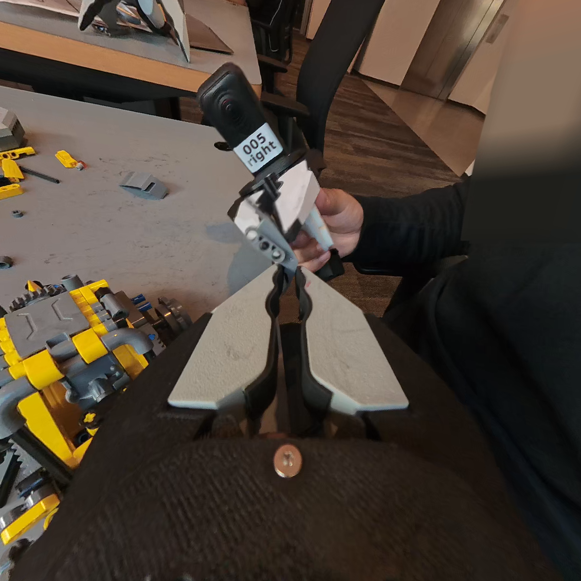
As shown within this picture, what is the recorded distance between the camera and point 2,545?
0.12 metres

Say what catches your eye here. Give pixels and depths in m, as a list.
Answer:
- black office chair (317, 78): 0.932 m
- grey table (126, 245): 0.254 m

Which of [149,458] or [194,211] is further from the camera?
[194,211]

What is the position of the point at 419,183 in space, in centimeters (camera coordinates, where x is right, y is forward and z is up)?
(121.5, 229.5, 101.0)

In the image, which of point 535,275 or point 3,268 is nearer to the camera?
point 535,275

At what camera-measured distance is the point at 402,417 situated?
6.2 centimetres

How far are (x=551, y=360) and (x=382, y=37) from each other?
19.880ft

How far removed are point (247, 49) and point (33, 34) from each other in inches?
16.47

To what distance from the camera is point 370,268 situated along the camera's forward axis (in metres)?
0.40

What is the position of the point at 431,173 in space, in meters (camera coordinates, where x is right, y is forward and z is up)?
(1.460, 2.522, 1.210)

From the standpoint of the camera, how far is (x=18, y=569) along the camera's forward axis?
4.1 cm

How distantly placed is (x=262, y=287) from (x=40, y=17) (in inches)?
25.25

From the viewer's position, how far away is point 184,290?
0.24 m

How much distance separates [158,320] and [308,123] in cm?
107.3

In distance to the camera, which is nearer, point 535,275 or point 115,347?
point 115,347

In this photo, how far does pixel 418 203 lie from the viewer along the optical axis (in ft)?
1.05

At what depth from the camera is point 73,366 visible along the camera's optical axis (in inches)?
4.01

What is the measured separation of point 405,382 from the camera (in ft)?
0.23
